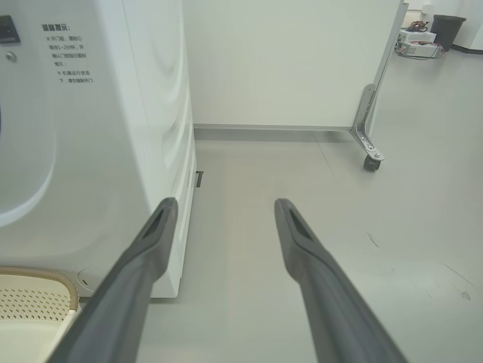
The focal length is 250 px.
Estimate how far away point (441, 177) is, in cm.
76.5
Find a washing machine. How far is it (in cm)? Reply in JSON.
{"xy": [30, 187], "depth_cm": 29.7}
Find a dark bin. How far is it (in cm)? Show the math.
Pixel: (447, 23)
Edge pixels: (433, 22), (456, 35)
Apparent size = sqrt((456 - 433)**2 + (35 - 22)**2) = 26 px
True size ~ 22.4 cm
Distance from the camera = focal length * true size / apparent size = 250 * 22.4 / 26 = 215.4 cm
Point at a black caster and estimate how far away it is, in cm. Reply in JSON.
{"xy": [370, 165], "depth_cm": 79.2}
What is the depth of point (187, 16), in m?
0.671
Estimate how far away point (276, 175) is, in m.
0.784
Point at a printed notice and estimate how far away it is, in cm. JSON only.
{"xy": [66, 46], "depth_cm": 18.6}
